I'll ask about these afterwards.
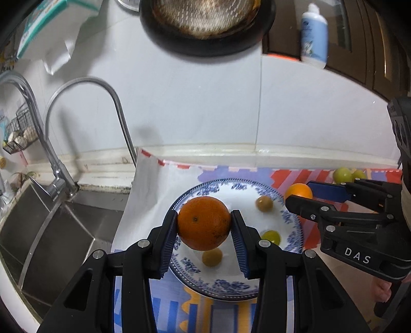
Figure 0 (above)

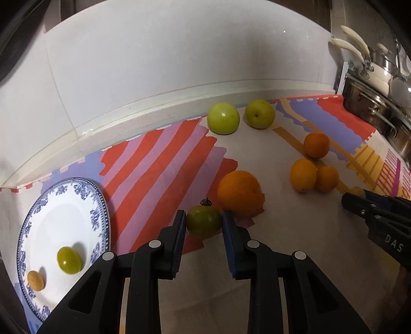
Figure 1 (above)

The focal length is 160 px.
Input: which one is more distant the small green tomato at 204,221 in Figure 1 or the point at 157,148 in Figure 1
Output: the point at 157,148 in Figure 1
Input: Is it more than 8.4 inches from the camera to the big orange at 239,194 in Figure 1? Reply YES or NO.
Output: NO
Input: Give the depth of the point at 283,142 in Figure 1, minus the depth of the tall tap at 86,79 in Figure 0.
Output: 3.2 inches
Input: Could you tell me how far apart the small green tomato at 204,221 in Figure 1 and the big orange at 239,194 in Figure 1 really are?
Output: 1.4 inches
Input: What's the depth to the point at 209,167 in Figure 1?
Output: 7.4 inches
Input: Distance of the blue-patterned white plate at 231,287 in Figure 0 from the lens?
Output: 6.1 inches
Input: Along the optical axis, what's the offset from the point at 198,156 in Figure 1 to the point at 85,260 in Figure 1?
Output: -3.8 inches
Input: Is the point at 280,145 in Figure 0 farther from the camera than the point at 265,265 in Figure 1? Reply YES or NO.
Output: YES
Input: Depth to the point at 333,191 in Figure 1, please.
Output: 5.8 inches
